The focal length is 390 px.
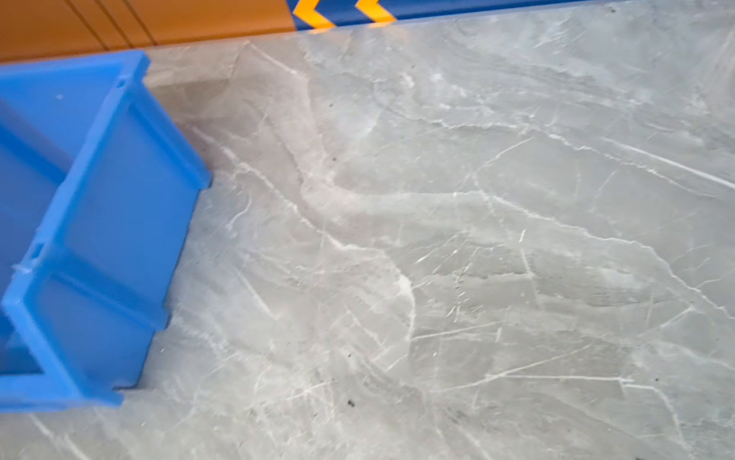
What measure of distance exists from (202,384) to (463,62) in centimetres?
38.0

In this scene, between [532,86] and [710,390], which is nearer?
[710,390]

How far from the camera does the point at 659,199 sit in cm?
29.3

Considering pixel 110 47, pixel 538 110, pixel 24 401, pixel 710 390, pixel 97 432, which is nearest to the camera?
pixel 710 390

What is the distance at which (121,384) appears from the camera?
1.014ft

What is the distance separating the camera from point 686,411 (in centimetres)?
21.5

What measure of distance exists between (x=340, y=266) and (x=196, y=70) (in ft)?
1.10

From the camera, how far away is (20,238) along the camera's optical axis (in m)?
0.39

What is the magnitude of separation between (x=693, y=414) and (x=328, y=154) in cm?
35.7

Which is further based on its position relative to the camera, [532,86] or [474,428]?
[532,86]

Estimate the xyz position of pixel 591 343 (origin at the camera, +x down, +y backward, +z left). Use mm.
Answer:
(75, -252, -158)

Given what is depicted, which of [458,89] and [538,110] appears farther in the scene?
[458,89]

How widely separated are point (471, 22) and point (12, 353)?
0.53 m

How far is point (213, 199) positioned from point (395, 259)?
0.19m

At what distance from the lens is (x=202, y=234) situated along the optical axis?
15.34 inches

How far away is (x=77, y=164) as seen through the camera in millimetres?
293

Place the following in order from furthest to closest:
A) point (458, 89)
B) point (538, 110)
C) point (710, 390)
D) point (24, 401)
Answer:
point (458, 89)
point (538, 110)
point (24, 401)
point (710, 390)

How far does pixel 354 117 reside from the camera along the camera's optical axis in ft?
1.39

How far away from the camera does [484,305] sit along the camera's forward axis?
28.6 cm

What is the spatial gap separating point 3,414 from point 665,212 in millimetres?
538

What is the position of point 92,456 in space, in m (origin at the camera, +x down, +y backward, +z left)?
(0.152, -0.305, 0.191)

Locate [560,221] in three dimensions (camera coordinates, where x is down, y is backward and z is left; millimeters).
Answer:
(-7, -306, -160)

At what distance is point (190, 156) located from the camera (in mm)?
394
